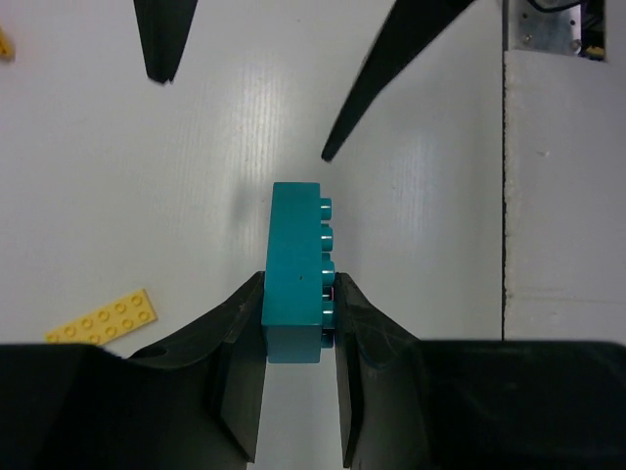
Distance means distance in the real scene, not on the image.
Q1. Straight-line distance, pixel 563,50 to pixel 307,54? No need to be exact. Use a full sentence.
A1. A straight line from pixel 563,50 to pixel 307,54 would be 0.30 metres long.

Q2. Straight-line distance, pixel 164,45 to pixel 506,45? No need to be exact. Use a full sentence.
A2. A straight line from pixel 164,45 to pixel 506,45 would be 0.43 metres long.

Q3. Straight-line distance, pixel 332,425 to pixel 175,136? No need to be exact. Use a full sentence.
A3. A straight line from pixel 332,425 to pixel 175,136 would be 0.33 metres long.

Q4. From where the camera stands, is pixel 600,373 or pixel 164,45 closer? Use a full sentence.
A4. Of pixel 600,373 and pixel 164,45, nearest the camera position is pixel 600,373.

Q5. Can you tell how far pixel 332,425 is from the camera? No need to be exact. Use a full sentence.
A5. The range from the camera to pixel 332,425 is 0.38 metres.

Q6. Give the depth of pixel 307,54 relative to the camera. No need to be exact. Use a full sentence.
A6. The picture puts pixel 307,54 at a depth of 0.41 metres.

Q7. Can you tell how far pixel 175,136 is from the camera? No need to be exact. Use a full sentence.
A7. The camera is separated from pixel 175,136 by 0.38 metres.

